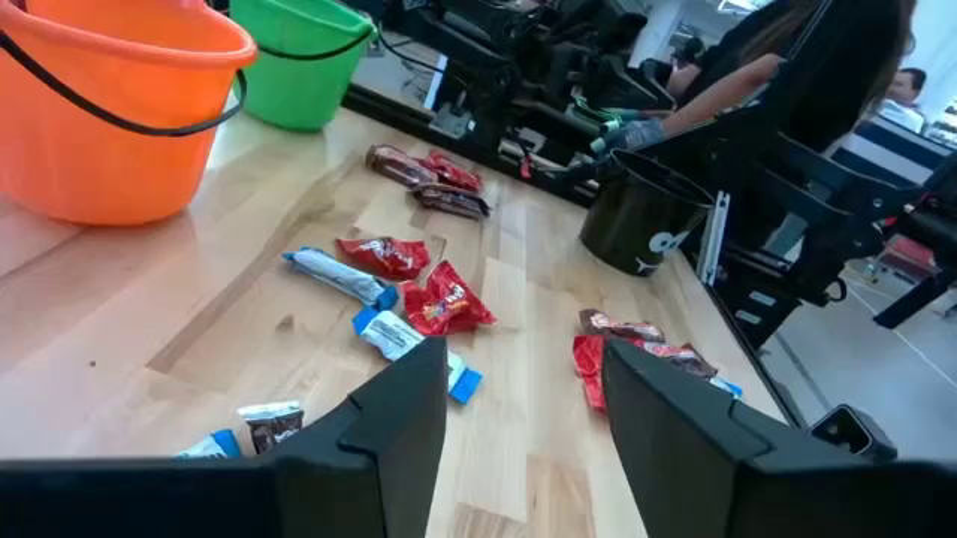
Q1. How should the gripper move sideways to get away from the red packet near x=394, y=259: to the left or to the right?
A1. Right

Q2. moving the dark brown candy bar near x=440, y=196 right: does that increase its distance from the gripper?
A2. No

